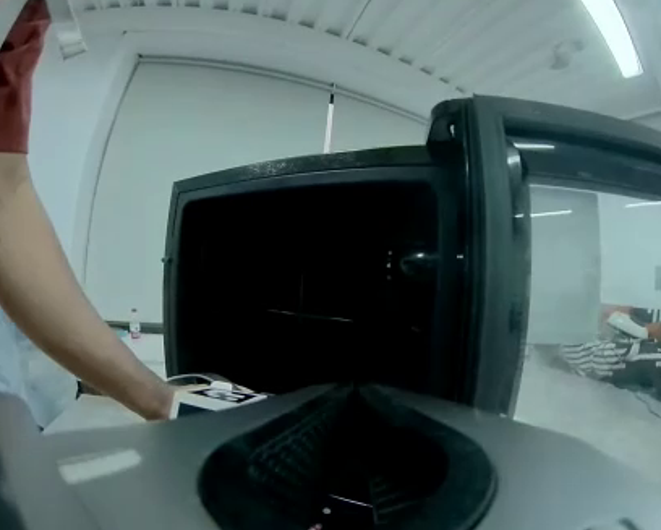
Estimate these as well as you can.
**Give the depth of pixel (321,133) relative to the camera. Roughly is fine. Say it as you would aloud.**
one hundred ninety-four centimetres

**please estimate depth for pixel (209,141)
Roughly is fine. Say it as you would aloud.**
one hundred sixty-five centimetres

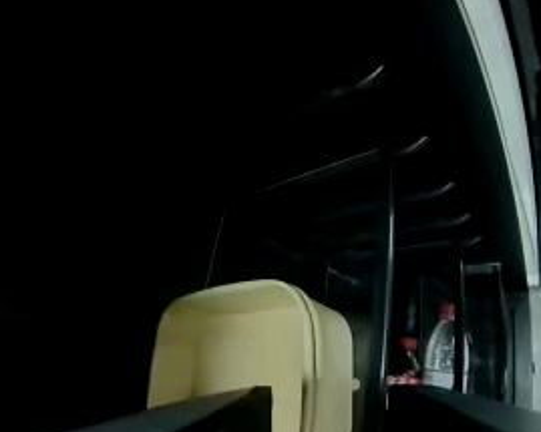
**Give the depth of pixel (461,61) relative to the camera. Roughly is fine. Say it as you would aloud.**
fourteen centimetres

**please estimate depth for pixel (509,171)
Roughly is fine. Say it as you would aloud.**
twenty-one centimetres

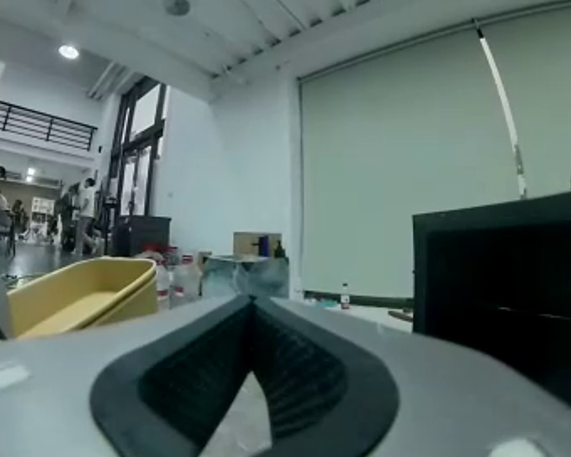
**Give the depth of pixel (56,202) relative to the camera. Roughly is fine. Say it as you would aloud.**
four hundred forty centimetres

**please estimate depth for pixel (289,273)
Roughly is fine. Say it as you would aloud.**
two hundred twenty-one centimetres

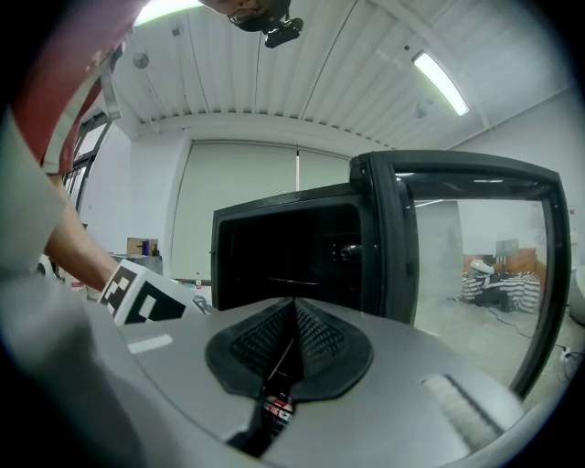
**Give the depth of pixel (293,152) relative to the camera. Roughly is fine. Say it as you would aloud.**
two hundred eight centimetres

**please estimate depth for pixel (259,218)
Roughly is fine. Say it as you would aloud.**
twenty-seven centimetres

